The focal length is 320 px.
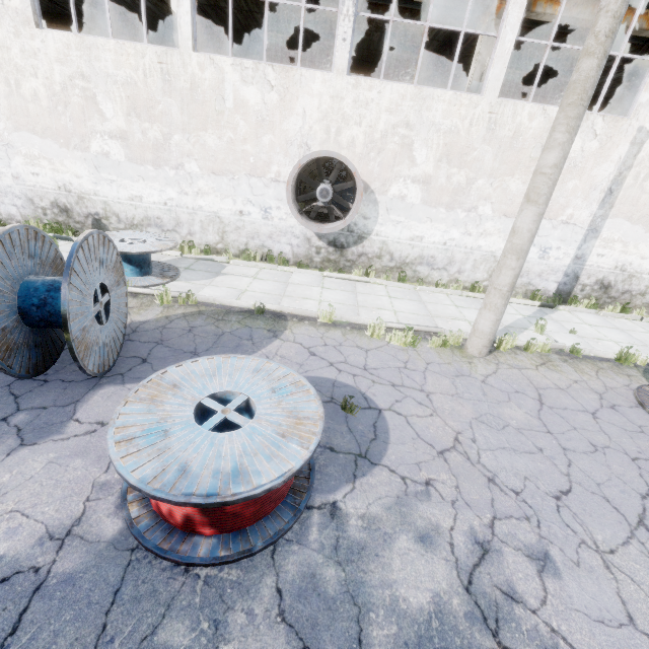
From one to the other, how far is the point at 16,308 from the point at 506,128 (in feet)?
37.7

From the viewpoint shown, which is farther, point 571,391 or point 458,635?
point 571,391

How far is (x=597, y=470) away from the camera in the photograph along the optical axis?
14.9ft

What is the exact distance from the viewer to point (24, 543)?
2.87m

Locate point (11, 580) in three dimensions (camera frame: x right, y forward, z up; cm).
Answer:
(-253, 262, -207)

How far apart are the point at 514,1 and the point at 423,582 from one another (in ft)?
38.9

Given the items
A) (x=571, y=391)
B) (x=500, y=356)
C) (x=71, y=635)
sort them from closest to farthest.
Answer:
1. (x=71, y=635)
2. (x=571, y=391)
3. (x=500, y=356)

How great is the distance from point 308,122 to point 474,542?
1003 centimetres

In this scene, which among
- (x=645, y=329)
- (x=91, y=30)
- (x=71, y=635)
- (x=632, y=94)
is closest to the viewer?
(x=71, y=635)

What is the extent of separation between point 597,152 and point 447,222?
14.2 ft

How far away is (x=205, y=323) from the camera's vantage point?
22.1ft

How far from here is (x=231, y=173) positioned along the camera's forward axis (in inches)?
387

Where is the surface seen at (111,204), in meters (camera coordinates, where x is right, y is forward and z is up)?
(-6.83, 10.38, 3.84)

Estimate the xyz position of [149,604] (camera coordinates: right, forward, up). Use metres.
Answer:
(-1.40, 2.60, -2.25)

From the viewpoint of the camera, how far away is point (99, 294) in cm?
468

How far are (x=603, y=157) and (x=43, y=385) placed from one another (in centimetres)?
1394

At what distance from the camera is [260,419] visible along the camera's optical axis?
3.36m

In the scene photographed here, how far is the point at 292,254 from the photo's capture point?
10844 mm

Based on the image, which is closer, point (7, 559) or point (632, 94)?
point (7, 559)

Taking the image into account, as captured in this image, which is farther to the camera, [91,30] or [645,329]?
[91,30]

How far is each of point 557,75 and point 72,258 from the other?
2879 centimetres

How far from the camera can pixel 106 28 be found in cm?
2281

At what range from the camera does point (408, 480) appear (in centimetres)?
397
